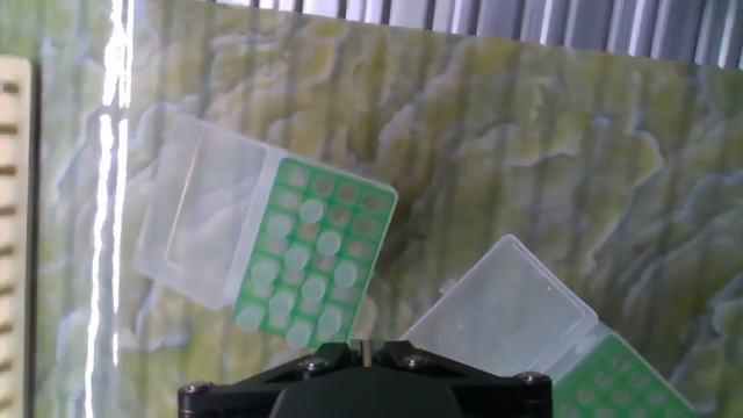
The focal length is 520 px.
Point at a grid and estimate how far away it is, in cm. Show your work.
Position in the image: (329, 209)
Edge pixels: (285, 335), (340, 174)
Apparent size = sqrt((340 - 285)**2 + (335 - 174)**2) = 170 px
Physical size ~ 11.9 cm
Depth = focal length * physical size / apparent size = 520 * 11.9 / 170 = 36.4 cm
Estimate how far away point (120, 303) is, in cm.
51.2
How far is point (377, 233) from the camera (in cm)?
35.7
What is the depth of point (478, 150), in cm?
48.1
